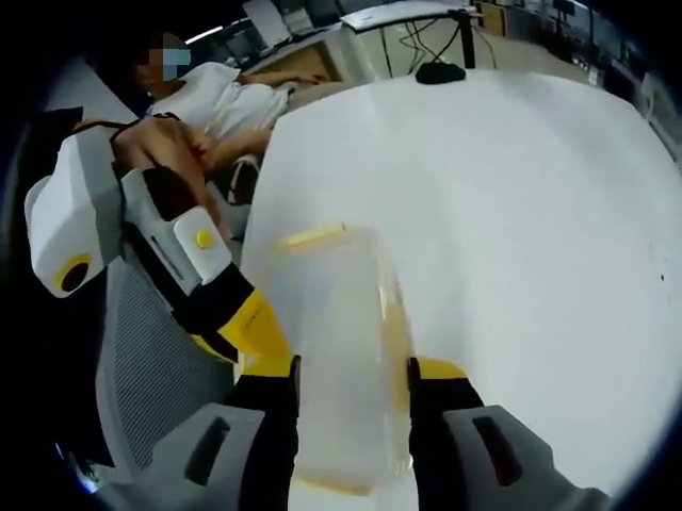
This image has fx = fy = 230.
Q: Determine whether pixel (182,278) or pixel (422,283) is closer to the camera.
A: Pixel (182,278).
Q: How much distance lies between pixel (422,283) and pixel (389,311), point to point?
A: 4 cm.
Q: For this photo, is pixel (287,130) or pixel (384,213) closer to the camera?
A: Pixel (384,213).
